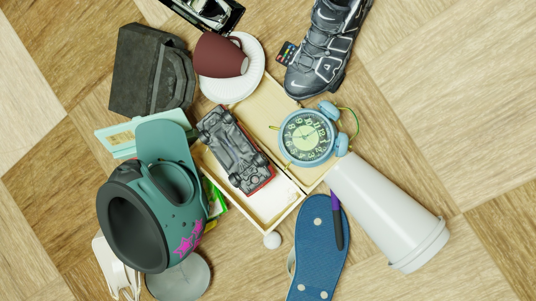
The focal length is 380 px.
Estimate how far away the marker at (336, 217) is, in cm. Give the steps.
Edge pixels: (334, 193), (340, 251)
Actual size across the view ≈ 11.7 cm
Size in the image = √((340 − 334)² + (251 − 193)²) = 58 px
Distance from the camera = focal length × actual size ÷ size in the image = 380 × 11.7 ÷ 58 = 76.7 cm
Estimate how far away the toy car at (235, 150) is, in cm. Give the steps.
Edge pixels: (205, 114), (263, 187)
Actual size across the view ≈ 18.3 cm
Size in the image = √((263 − 205)² + (187 − 114)²) = 93 px
Distance from the camera = focal length × actual size ÷ size in the image = 380 × 18.3 ÷ 93 = 74.8 cm
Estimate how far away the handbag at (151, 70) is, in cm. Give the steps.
Edge pixels: (132, 22), (132, 118)
Actual size across the view ≈ 20.5 cm
Size in the image = 118 − 22 = 96 px
Distance from the camera = focal length × actual size ÷ size in the image = 380 × 20.5 ÷ 96 = 81.1 cm
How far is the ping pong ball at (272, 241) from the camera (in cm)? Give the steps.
Edge pixels: (262, 240), (282, 240)
Actual size across the view ≈ 4.2 cm
Size in the image = 282 − 262 = 20 px
Distance from the camera = focal length × actual size ÷ size in the image = 380 × 4.2 ÷ 20 = 79.8 cm
